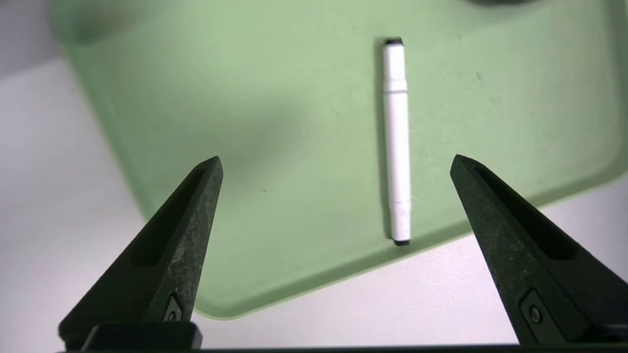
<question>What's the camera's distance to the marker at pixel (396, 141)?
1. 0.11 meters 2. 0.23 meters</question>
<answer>2. 0.23 meters</answer>
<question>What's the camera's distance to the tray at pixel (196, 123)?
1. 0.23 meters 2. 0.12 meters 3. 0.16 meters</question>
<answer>1. 0.23 meters</answer>
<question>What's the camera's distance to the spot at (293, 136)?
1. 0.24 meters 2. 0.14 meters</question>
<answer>1. 0.24 meters</answer>
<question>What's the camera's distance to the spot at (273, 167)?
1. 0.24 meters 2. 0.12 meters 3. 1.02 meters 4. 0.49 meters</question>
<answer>1. 0.24 meters</answer>
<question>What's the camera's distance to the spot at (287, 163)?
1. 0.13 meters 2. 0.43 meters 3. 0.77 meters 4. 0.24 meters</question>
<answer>4. 0.24 meters</answer>
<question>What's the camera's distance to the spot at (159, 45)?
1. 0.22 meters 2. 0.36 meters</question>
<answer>1. 0.22 meters</answer>
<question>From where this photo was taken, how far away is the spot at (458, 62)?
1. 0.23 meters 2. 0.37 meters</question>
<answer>1. 0.23 meters</answer>
